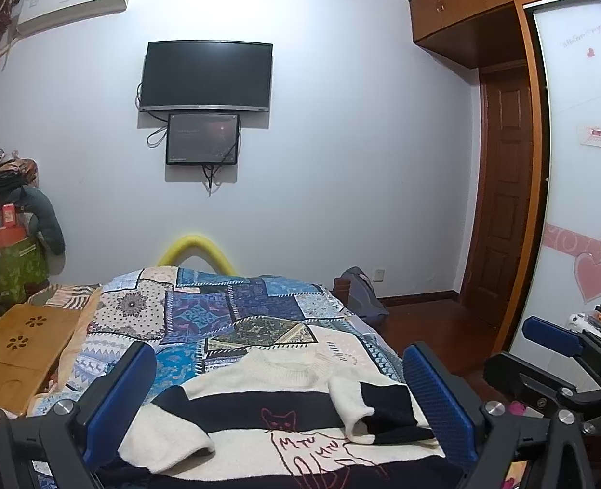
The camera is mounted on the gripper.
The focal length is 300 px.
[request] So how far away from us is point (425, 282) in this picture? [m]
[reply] 2.314 metres
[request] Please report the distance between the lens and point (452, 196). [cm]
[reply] 219.8 centimetres
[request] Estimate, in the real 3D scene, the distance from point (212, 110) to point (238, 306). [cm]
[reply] 115.5 centimetres
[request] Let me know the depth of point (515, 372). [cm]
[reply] 10.5 centimetres
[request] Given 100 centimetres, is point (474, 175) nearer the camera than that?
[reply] no
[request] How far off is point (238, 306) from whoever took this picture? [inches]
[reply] 34.5 inches
